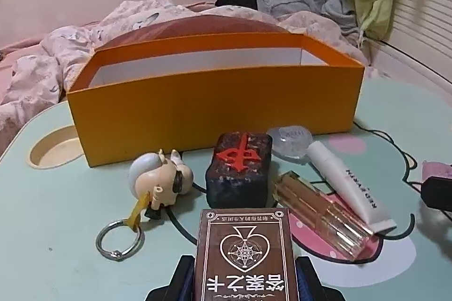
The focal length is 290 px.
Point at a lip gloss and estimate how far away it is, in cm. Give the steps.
Location: (329, 218)
Edges: (310, 228), (330, 201)
Span in pixels = √((330 - 310)² + (228 - 201)²) = 34 px
Actual span ≈ 2.1 cm
Depth = focal length · actual span / span in pixels = 290 · 2.1 / 34 = 17.9 cm
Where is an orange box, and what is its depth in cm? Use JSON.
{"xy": [151, 95], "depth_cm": 18.8}
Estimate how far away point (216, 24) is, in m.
0.354
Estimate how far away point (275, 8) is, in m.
1.001
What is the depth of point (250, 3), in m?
1.029
